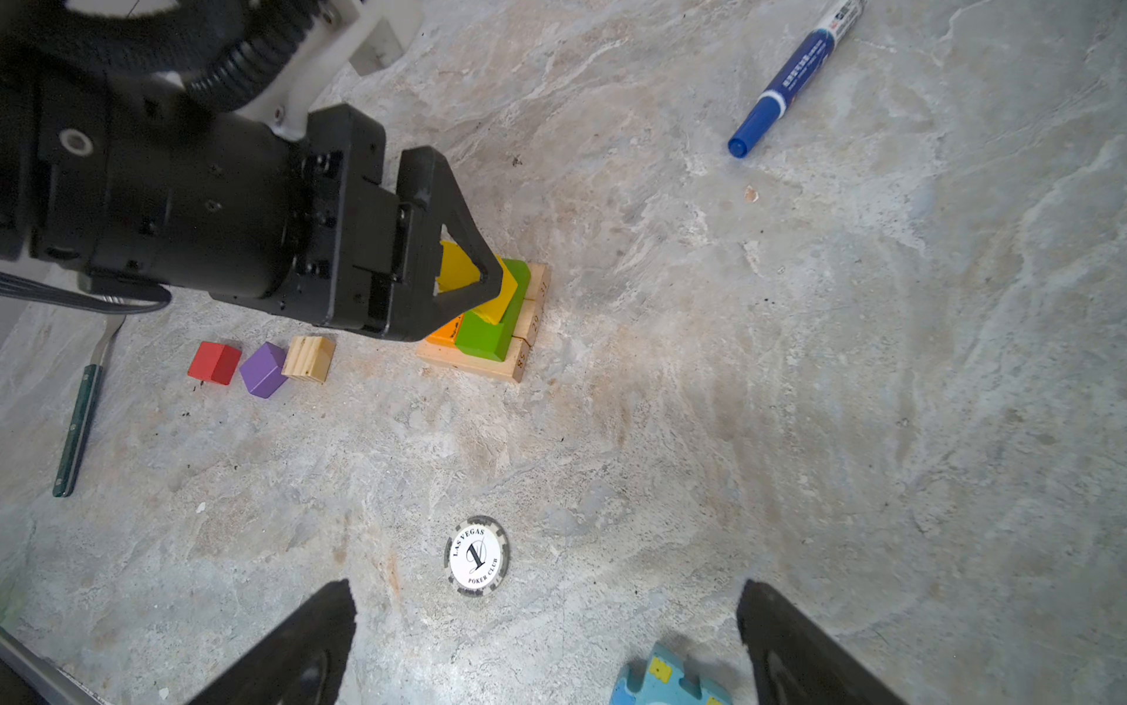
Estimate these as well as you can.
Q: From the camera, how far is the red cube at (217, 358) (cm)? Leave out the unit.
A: 32.8
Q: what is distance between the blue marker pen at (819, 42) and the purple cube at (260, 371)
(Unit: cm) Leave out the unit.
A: 44.2
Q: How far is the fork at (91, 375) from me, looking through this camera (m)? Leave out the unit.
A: 0.379
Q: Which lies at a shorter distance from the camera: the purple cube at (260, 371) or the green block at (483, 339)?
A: green block
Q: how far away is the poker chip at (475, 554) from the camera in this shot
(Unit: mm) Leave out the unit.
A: 230
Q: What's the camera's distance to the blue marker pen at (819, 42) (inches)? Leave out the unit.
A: 9.8
